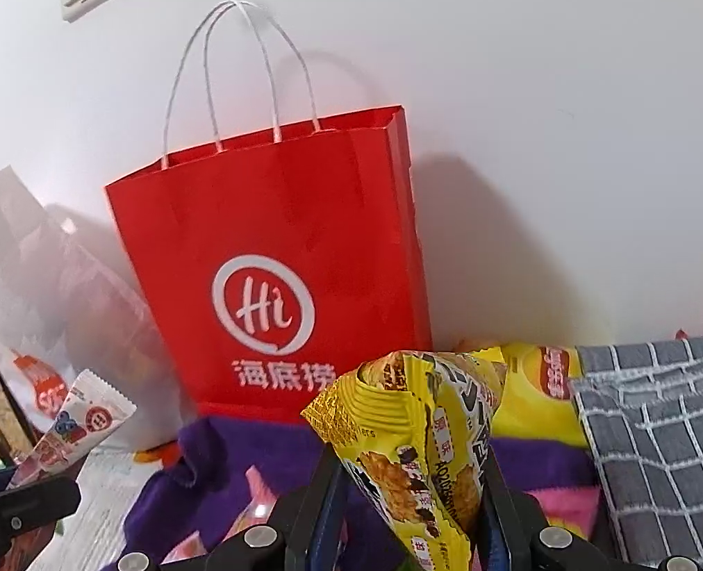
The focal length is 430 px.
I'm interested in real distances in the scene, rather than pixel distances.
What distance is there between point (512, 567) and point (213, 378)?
1.136 feet

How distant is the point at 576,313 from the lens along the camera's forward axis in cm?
38.6

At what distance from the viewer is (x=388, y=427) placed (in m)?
0.07

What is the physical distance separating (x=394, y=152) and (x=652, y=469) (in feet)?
0.93

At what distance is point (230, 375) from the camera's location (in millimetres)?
359

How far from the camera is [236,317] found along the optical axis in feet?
1.06

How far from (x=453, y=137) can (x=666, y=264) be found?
0.24 metres

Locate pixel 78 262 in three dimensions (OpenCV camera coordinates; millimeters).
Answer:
(-265, -32, 353)

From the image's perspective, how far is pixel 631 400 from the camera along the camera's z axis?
0.29 metres

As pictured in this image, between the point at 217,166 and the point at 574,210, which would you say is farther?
the point at 574,210

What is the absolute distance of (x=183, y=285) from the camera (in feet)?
1.05

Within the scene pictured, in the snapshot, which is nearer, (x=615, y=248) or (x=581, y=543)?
(x=581, y=543)

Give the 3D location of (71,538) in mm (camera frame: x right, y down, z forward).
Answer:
(-294, 232, 304)

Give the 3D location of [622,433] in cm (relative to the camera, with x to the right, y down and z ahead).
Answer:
(19.5, 10.3, 25.0)

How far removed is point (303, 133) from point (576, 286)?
0.29 metres

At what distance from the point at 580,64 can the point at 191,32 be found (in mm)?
350

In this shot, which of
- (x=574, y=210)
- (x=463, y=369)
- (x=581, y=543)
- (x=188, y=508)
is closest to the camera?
(x=581, y=543)

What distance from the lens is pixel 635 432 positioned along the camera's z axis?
10.26 inches

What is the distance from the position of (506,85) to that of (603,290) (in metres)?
0.22

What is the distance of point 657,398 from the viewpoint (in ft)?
0.92

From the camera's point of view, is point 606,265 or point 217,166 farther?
point 606,265

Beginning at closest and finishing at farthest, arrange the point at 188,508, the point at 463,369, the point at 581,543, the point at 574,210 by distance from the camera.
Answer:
the point at 581,543 → the point at 463,369 → the point at 188,508 → the point at 574,210

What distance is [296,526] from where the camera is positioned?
7.4 cm
